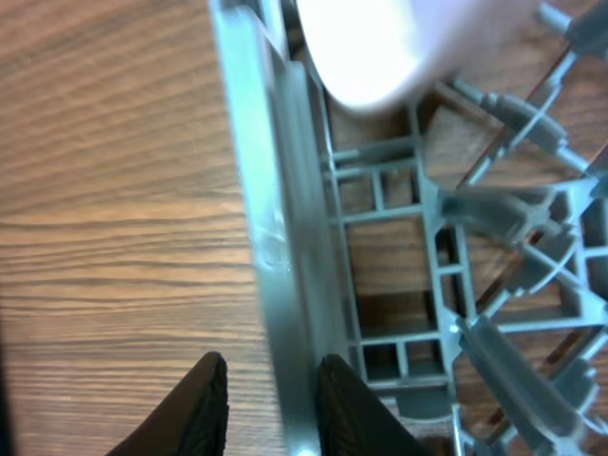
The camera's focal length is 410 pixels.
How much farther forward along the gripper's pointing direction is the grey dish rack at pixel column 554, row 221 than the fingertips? 71mm
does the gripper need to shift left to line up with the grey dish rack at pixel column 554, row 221 no
